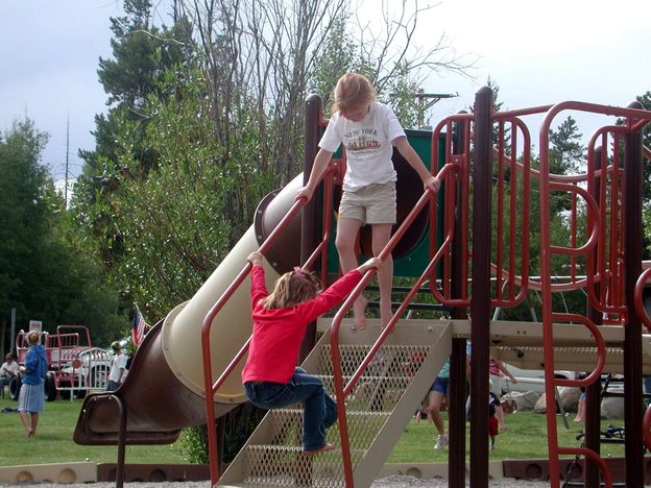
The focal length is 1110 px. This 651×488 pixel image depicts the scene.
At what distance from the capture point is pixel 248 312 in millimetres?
7926

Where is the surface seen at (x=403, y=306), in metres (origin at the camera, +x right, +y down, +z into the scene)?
(0.40, 0.32, 5.73)

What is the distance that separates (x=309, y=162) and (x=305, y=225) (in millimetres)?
400

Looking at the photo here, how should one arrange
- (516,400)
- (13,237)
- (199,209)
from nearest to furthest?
(199,209), (516,400), (13,237)

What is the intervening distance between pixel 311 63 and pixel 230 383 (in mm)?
6453

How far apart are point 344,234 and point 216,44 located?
7.83m

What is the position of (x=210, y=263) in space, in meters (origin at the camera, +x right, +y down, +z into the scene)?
(-1.28, 0.21, 12.30)

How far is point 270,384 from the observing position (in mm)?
5281

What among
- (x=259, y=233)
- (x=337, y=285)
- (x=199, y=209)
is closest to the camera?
(x=337, y=285)

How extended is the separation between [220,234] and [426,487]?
12.1ft

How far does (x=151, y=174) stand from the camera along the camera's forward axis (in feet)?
42.5

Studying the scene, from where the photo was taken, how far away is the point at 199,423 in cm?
859

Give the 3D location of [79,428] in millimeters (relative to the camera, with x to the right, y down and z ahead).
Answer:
(-1992, 1493, 8999)

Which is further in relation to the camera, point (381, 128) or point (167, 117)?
point (167, 117)

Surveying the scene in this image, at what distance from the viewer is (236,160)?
12875 mm

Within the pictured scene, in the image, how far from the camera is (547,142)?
572cm

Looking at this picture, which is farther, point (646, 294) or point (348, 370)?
point (646, 294)

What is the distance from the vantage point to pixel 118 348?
2198 centimetres

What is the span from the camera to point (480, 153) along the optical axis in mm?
6004

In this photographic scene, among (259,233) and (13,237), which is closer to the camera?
(259,233)

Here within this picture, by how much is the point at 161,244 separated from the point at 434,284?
6.61 meters

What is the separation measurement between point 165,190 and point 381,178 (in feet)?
23.2

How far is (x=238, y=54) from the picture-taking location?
13.5 metres
